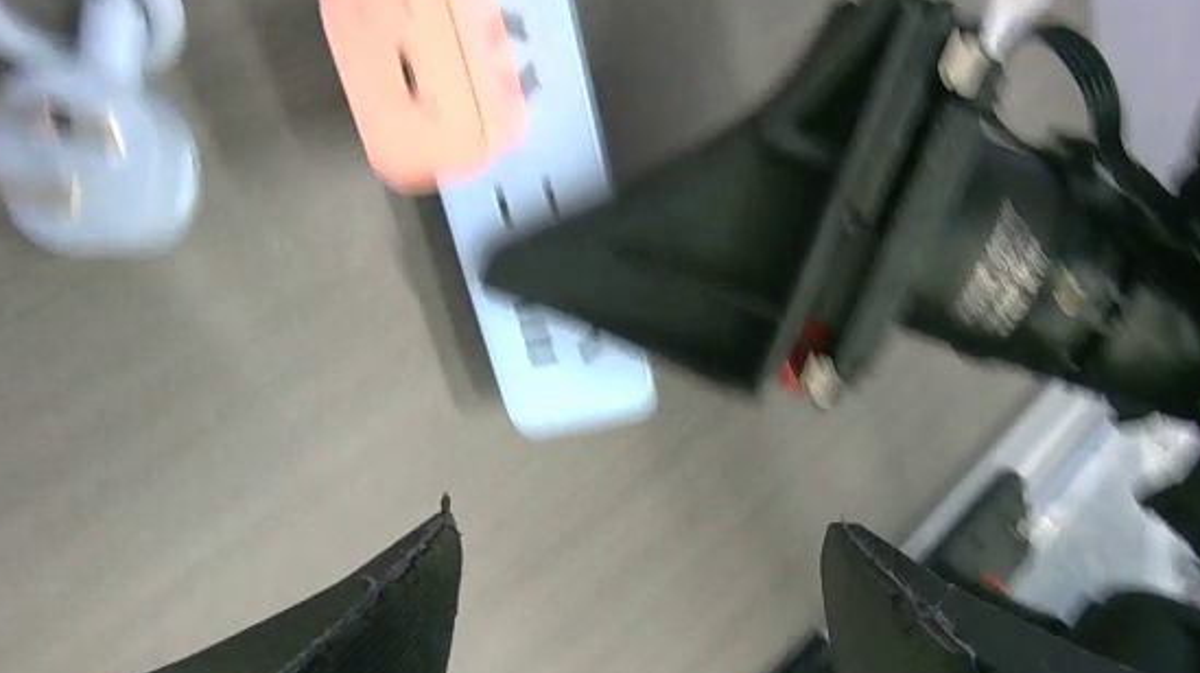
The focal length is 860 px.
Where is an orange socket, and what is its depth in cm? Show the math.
Location: (414, 22)
Edges: (343, 88), (509, 32)
Span in the image = sqrt((509 - 343)^2 + (88 - 32)^2) = 175 px
Physical span: about 3.7 cm
Distance = focal length * physical span / span in the image = 860 * 3.7 / 175 = 18.2 cm
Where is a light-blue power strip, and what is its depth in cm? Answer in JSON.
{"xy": [569, 381], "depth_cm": 24.4}
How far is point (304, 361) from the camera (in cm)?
22.8
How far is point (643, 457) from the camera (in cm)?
31.0
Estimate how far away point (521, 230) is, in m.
0.222
